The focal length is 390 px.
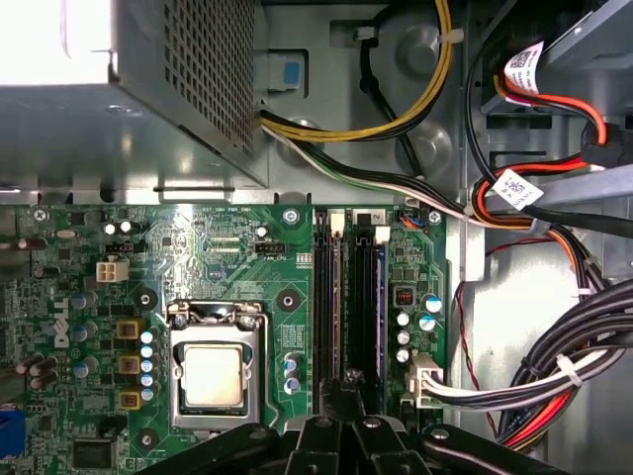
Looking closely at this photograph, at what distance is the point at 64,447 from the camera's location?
0.682ft

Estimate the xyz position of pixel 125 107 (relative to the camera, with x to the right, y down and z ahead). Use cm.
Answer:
(-3.5, -2.5, 7.2)

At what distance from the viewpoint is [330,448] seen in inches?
3.45

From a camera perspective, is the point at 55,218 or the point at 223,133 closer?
the point at 223,133

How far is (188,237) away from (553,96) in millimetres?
170

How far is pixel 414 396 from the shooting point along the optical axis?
18.2 centimetres

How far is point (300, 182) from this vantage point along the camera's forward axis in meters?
0.210

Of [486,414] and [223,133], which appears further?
[486,414]

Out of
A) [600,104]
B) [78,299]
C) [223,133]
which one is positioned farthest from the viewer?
[78,299]

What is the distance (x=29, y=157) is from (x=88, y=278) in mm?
95

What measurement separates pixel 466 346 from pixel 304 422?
4.76 inches

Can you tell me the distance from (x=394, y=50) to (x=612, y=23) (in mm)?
111

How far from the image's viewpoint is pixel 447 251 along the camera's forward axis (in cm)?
20.5

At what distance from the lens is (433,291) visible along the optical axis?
19.8cm

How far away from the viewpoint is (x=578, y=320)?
0.147 meters

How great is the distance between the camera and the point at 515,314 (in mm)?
212

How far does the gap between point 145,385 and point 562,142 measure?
0.248m

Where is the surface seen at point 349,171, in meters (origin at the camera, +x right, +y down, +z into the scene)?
(0.017, -0.035, 0.196)

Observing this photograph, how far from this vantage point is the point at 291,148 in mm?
209

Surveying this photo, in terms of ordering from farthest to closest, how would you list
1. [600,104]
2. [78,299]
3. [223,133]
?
[78,299] → [600,104] → [223,133]

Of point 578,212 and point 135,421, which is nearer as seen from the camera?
point 578,212

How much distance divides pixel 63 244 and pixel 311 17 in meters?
0.179

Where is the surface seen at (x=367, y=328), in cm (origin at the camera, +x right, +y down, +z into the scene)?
(2.6, 4.2, 19.2)
